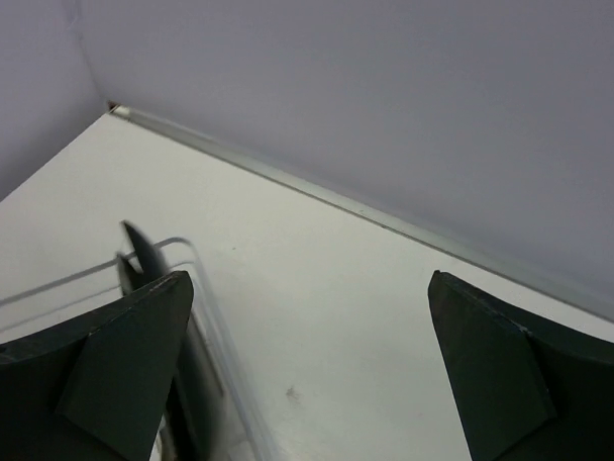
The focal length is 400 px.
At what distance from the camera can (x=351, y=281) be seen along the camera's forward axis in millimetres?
516

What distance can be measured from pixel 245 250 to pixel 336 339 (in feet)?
0.545

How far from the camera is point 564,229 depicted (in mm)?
483

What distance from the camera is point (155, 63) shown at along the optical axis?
57.0 centimetres

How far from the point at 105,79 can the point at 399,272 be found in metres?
0.561

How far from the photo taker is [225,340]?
1.524 ft

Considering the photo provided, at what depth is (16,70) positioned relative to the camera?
533 millimetres

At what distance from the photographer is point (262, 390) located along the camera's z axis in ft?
1.430

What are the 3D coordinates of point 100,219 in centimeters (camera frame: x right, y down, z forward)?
(-28.5, -1.5, 54.5)

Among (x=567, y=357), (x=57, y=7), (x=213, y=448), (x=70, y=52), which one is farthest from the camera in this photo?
(x=70, y=52)

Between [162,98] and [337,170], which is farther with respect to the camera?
[162,98]

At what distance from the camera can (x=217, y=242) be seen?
53.6 cm

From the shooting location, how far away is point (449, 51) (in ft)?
1.230

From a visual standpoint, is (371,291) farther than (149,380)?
Yes

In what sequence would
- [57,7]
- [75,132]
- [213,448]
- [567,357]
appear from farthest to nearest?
[75,132]
[57,7]
[213,448]
[567,357]

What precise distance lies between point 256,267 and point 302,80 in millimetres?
242

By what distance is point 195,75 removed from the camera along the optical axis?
0.555 m

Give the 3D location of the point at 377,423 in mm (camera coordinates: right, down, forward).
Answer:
(75, 205, 424)

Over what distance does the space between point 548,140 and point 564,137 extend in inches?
0.52

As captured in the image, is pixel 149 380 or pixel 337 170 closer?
pixel 149 380

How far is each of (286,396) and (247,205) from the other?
0.265 meters

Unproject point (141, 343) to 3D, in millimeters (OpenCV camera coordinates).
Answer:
(-45, 31, 109)
